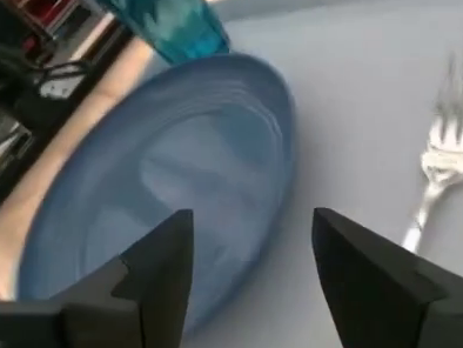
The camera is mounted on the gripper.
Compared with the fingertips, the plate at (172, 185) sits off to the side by 0.044m left.
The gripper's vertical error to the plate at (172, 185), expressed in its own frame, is 0.068m down.
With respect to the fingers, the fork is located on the right.
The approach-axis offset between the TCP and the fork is 0.076m.
